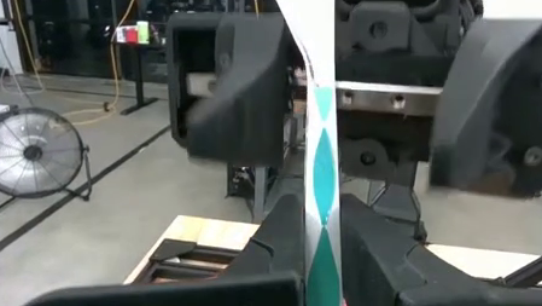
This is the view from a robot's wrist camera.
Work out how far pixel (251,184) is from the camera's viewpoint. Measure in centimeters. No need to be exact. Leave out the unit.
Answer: 254
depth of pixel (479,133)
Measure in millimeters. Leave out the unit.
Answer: 89
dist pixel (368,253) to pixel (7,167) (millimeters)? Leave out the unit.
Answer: 2845
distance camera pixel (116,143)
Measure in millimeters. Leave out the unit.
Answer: 3560
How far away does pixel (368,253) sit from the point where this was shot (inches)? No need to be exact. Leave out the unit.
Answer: 3
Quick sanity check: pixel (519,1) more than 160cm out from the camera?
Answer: Yep.
